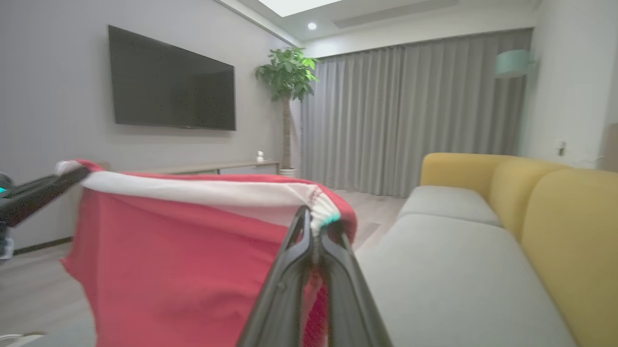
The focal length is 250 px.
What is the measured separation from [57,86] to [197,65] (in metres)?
1.123

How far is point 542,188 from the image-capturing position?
1014 mm

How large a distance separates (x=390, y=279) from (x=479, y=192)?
2.088m

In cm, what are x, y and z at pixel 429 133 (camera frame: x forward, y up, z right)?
(326.7, 52.4, 159.7)

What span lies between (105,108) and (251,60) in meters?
1.789

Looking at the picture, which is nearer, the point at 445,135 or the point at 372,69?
the point at 445,135

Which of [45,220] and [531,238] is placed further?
[45,220]

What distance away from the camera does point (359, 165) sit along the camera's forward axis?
379.2cm

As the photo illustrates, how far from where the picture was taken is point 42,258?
4.936ft

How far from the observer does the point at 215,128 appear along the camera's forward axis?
268.5 centimetres

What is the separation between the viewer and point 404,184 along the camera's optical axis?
11.349 feet

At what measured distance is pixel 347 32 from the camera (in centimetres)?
372.4

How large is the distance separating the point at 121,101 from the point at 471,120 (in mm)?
3614

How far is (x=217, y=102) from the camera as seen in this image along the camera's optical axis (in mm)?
2695

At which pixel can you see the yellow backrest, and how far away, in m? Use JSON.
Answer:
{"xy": [568, 218], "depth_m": 0.725}

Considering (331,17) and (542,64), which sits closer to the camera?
(542,64)

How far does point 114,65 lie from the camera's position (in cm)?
188.5

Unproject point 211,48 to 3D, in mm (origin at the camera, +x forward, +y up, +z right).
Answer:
(2690, 1313, -1029)
